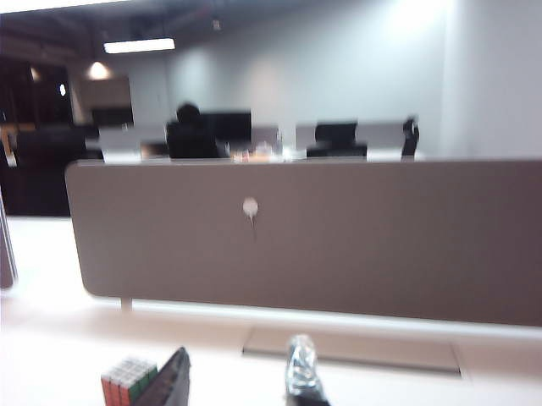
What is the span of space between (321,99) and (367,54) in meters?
0.68

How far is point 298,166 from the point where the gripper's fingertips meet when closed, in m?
0.64

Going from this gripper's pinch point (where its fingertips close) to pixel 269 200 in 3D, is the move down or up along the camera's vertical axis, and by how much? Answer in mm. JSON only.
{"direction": "up", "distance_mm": 39}

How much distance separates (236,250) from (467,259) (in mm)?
439

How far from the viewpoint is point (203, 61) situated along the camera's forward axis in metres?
4.98

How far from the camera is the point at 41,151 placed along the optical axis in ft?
7.67

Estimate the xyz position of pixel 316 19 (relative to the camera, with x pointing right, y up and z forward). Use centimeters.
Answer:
(45.4, 205.7, 434.9)

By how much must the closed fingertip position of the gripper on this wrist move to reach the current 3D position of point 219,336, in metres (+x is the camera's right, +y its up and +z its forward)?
(-0.103, -0.231, 0.673)

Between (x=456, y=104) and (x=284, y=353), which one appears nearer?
(x=284, y=353)

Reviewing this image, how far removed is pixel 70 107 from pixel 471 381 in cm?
595.9

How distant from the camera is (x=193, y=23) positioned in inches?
192.86

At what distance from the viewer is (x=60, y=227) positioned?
1.62m

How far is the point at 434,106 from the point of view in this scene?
4.04 metres

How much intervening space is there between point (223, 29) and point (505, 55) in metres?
3.33

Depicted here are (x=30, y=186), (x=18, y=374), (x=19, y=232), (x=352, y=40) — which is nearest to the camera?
(x=18, y=374)

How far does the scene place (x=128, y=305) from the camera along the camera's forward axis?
89.5 cm

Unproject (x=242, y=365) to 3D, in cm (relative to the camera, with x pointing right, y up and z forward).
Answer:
(-5.8, -28.7, 67.5)

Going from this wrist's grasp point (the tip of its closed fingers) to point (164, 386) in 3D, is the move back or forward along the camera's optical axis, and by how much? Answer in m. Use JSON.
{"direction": "back", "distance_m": 0.017}

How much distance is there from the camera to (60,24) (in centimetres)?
516.5

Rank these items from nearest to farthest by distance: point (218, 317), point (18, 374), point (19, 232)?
1. point (18, 374)
2. point (218, 317)
3. point (19, 232)

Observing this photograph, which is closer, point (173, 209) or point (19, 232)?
point (173, 209)

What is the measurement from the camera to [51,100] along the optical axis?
17.154 feet

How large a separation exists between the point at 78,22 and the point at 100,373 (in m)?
5.90

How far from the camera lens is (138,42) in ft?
17.04

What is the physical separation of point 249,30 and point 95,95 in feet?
7.97

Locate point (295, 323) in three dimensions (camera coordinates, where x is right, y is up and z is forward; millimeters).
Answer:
(40, -254, 802)

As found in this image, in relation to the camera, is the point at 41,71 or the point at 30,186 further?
the point at 41,71
